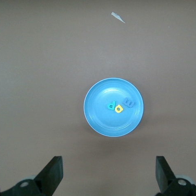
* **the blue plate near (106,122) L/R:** left
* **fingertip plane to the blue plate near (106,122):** 38.0 cm
